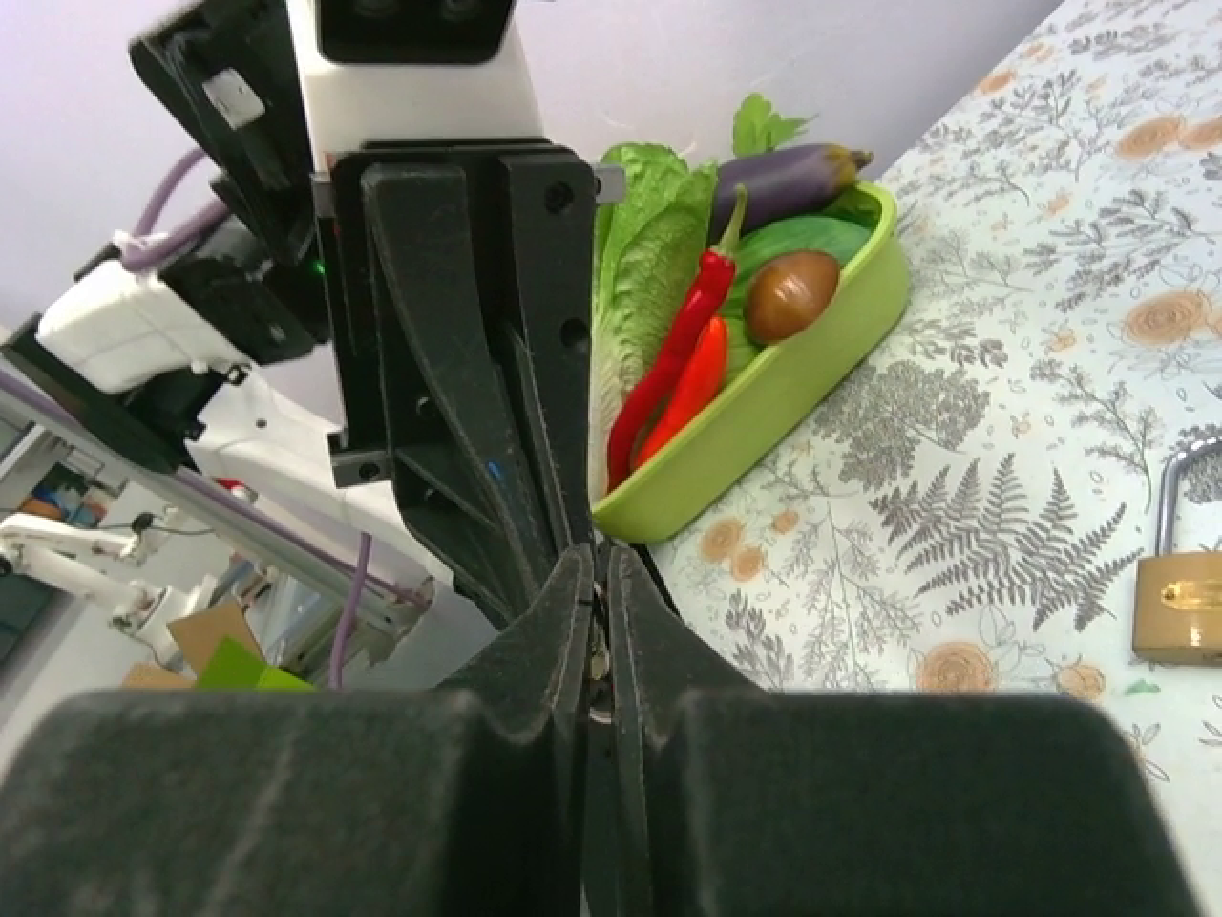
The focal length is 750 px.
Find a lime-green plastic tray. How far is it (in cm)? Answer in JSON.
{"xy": [791, 377], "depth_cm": 54.0}
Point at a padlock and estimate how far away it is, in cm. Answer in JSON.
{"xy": [1177, 600], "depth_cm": 30.7}
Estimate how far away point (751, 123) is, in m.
0.682
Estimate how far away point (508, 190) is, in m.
0.173
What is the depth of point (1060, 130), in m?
0.580
